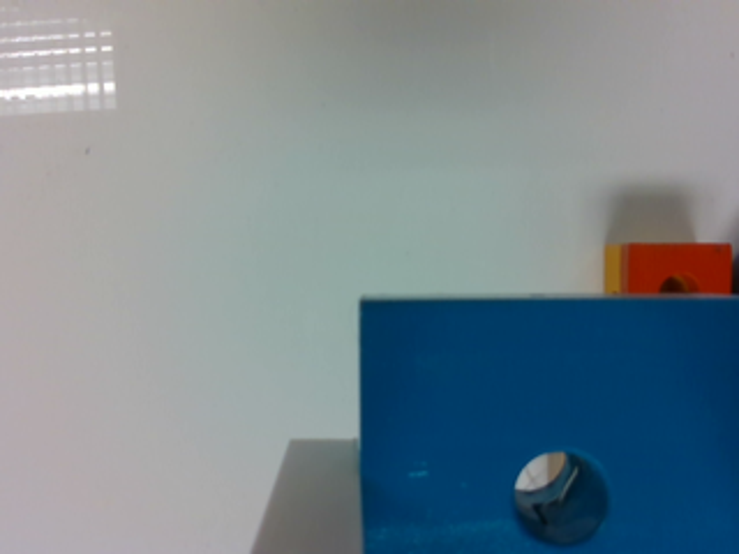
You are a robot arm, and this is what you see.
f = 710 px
camera-to-spot at 206,481 distance (centimeters)	31.4
the spot at 652,105 camera depth (centimeters)	30.3
3D distance between the spot at 421,227 and the spot at 615,84 (centimeters)	10.2
the spot at 562,93 depth value (centimeters)	30.4
